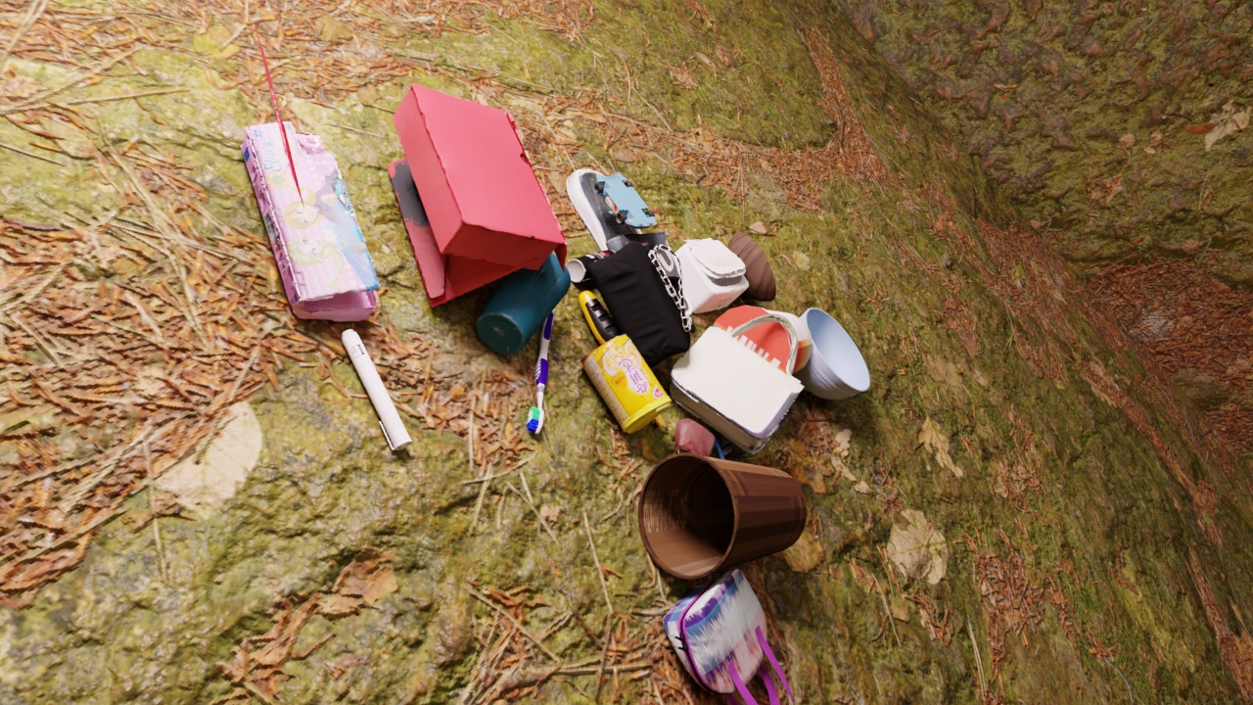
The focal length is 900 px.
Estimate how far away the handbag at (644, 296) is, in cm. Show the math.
Edges: (626, 243), (686, 351)
Actual size parallel to the image plane ≈ 15.7 cm
Size in the image = √((686 - 626)² + (351 - 243)²) = 124 px
Distance = focal length · actual size / size in the image = 900 · 15.7 / 124 = 114.0 cm
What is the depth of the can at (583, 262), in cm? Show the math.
Edges: (566, 268), (611, 253)
Actual size parallel to the image plane ≈ 6.2 cm
Size in the image = √((611 - 566)² + (268 - 253)²) = 47 px
Distance = focal length · actual size / size in the image = 900 · 6.2 / 47 = 118.7 cm
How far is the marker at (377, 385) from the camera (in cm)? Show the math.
Edges: (345, 330), (403, 449)
Actual size parallel to the image plane ≈ 12.8 cm
Size in the image = √((403 - 345)² + (449 - 330)²) = 132 px
Distance = focal length · actual size / size in the image = 900 · 12.8 / 132 = 87.3 cm
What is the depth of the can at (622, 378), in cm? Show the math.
Edges: (598, 345), (650, 422)
Actual size parallel to the image plane ≈ 10.9 cm
Size in the image = √((650 - 598)² + (422 - 345)²) = 93 px
Distance = focal length · actual size / size in the image = 900 · 10.9 / 93 = 105.5 cm
